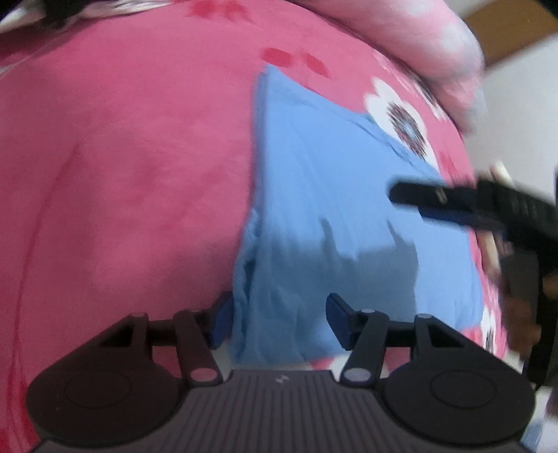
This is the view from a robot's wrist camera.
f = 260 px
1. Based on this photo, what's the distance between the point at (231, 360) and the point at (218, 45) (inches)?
It comes to 12.0 in.
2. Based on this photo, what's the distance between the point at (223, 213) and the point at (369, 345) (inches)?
It comes to 5.2 in.
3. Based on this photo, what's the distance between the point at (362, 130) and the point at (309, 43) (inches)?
It comes to 7.1 in.
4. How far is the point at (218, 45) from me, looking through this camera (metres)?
The depth is 0.229 m.
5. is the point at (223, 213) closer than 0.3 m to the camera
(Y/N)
Y
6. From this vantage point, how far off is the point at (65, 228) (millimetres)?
The camera is 113 mm from the point at (65, 228).
